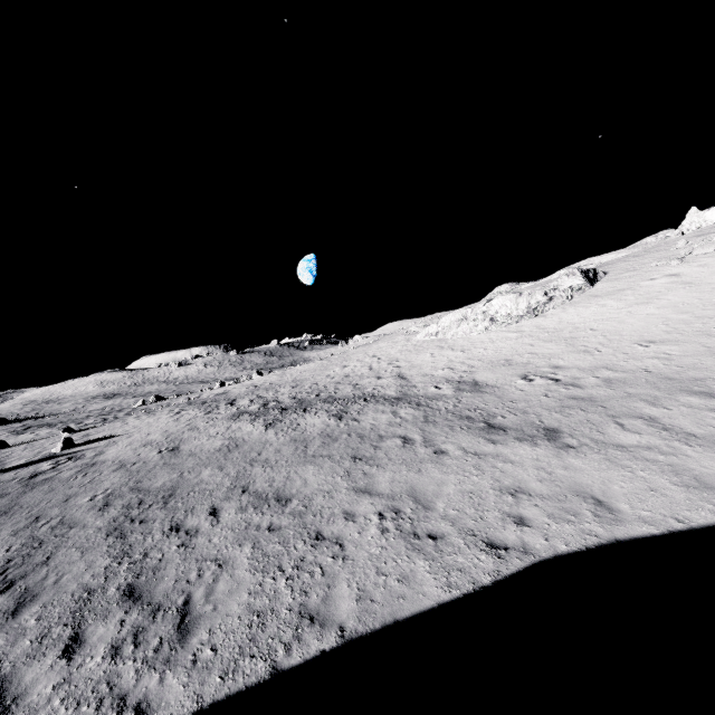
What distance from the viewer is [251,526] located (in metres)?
9.47

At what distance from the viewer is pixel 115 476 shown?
14133 millimetres

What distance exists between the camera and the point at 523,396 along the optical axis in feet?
51.8

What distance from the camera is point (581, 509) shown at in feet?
27.3

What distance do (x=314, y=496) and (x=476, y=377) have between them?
12.6 m

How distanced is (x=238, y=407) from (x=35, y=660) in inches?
773

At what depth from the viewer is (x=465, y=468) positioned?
10859 mm

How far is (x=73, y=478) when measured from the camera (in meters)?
14.6

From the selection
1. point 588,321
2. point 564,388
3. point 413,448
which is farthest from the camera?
point 588,321

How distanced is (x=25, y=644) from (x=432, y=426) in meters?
12.4

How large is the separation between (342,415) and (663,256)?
94.7 ft

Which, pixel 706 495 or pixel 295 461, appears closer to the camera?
pixel 706 495

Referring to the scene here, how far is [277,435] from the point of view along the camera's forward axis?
16547 mm

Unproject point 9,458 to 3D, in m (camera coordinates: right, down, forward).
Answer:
(-21.99, 6.39, 22.59)

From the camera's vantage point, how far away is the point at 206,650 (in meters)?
6.13

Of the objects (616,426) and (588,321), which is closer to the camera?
(616,426)

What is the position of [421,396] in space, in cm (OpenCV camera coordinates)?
(337, 202, 1873)

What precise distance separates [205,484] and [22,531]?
5062mm

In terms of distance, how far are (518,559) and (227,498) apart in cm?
826

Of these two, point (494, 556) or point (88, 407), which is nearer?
point (494, 556)

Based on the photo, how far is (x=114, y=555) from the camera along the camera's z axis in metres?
8.94

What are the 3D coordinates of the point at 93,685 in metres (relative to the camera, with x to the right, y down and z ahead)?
(-4.26, 5.28, 5.76)

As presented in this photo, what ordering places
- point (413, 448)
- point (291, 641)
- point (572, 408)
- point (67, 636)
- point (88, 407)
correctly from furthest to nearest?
point (88, 407), point (572, 408), point (413, 448), point (67, 636), point (291, 641)
